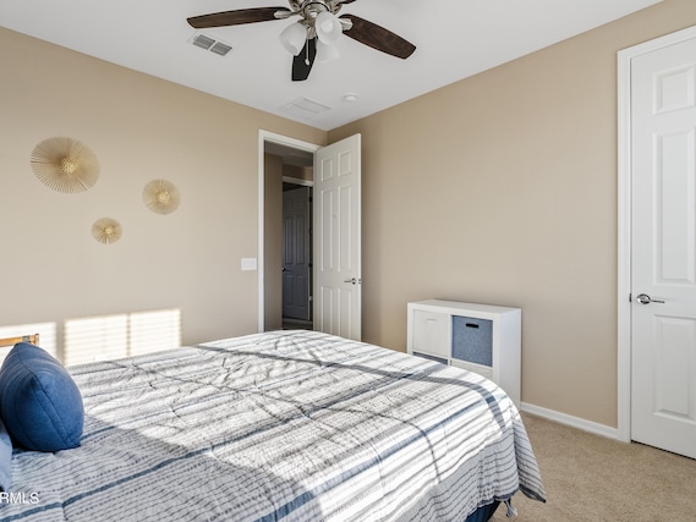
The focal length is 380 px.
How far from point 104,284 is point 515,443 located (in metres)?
3.00

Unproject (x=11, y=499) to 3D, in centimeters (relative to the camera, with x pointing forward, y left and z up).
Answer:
(79, 72, -51)

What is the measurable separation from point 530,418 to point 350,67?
3069 mm

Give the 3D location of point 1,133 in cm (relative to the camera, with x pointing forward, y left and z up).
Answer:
(251, 234, 86)

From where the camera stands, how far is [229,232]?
12.1 ft

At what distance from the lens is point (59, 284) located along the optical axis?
2722mm

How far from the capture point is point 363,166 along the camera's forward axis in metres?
4.22

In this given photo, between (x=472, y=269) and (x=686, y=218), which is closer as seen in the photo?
(x=686, y=218)

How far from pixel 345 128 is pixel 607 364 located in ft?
11.1

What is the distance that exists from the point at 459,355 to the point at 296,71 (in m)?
2.32

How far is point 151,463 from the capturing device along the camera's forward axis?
0.94 meters

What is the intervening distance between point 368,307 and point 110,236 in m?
2.54

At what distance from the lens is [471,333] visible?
114 inches

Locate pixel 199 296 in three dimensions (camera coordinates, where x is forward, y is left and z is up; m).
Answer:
(3.48, 1.38, -0.33)

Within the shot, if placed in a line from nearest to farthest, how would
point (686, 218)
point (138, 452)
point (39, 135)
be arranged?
point (138, 452) → point (686, 218) → point (39, 135)

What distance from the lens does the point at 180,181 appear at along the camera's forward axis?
3.36 m

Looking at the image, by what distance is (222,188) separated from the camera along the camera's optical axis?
3.65 m

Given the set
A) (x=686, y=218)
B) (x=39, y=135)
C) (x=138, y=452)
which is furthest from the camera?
(x=39, y=135)

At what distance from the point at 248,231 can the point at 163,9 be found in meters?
1.97

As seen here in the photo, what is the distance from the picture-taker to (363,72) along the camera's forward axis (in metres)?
3.17

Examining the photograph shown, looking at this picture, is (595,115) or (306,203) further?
(306,203)

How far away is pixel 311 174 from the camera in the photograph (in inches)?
254
